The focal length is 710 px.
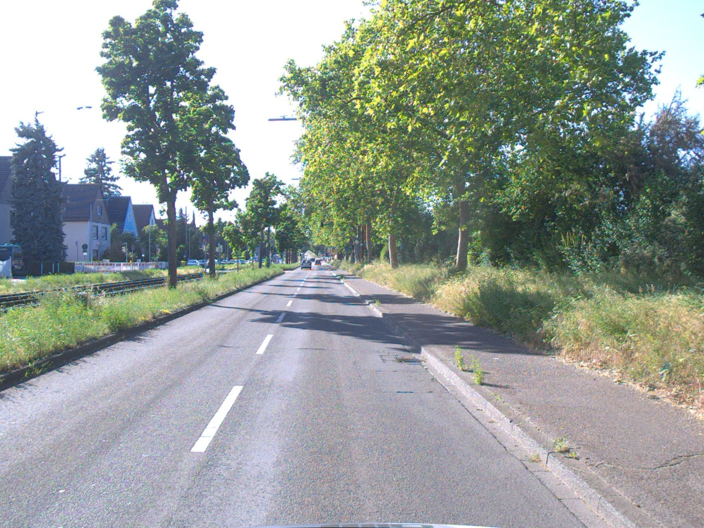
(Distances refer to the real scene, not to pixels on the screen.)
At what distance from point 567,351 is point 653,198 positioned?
13.8 meters

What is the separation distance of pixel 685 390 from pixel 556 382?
1.49m

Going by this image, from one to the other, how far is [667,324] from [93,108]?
1695cm

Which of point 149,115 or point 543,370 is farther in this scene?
point 149,115

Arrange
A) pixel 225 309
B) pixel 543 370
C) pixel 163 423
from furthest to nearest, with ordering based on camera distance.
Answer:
pixel 225 309 → pixel 543 370 → pixel 163 423

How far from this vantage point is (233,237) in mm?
45424

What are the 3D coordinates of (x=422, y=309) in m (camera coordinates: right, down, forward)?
(2.00, 1.21, 20.17)

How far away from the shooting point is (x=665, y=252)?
21187 mm

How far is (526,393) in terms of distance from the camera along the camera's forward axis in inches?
304

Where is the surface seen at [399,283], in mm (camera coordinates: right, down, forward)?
(2043, 803, 30842)

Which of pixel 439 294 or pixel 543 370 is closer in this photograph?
pixel 543 370

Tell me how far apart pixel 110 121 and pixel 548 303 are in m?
18.7

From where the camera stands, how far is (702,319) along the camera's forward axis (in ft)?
27.8

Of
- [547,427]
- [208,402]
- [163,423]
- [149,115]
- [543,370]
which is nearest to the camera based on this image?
[547,427]

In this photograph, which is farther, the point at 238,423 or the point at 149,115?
the point at 149,115

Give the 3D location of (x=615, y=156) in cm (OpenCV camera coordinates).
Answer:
(951, -369, 2579)

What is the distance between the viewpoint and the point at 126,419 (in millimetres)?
6757

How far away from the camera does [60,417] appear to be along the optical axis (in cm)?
683

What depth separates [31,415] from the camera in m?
6.95

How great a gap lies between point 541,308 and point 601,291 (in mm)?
1165

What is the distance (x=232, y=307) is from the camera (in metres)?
22.1

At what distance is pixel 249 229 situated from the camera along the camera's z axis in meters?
45.6

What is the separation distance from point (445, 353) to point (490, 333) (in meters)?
2.78
